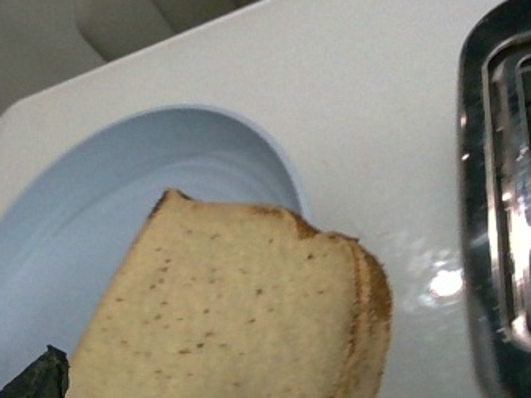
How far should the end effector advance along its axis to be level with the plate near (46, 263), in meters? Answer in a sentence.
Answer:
In the pointing direction, the distance still to close between the jaws and the plate near (46, 263) is 0.186 meters.
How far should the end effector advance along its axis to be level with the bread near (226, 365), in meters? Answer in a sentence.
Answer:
In the pointing direction, the distance still to close between the jaws and the bread near (226, 365) is 0.063 meters.
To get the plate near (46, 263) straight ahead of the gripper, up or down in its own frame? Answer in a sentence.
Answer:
In the gripper frame, the vertical direction toward the plate near (46, 263) is down.
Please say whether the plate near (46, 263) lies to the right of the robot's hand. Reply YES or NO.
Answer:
NO
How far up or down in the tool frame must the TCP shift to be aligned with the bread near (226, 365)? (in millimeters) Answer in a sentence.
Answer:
The gripper's vertical error to the bread near (226, 365), expressed in its own frame, is 62 millimeters down.
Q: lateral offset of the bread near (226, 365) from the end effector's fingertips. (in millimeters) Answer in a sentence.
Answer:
For the fingers to line up with the bread near (226, 365), the hand should shift 15 millimeters to the left.
